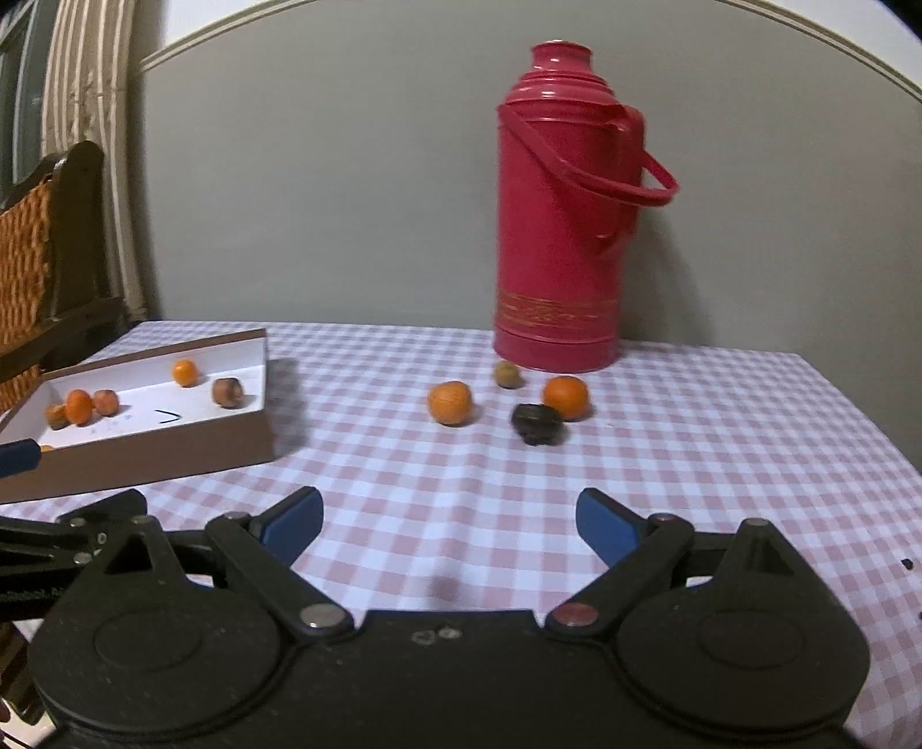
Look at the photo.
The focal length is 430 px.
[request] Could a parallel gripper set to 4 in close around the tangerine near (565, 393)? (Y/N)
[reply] Y
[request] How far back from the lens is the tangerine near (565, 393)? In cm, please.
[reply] That's 35.4 cm.
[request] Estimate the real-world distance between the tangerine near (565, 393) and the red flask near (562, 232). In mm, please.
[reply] Around 163 mm.
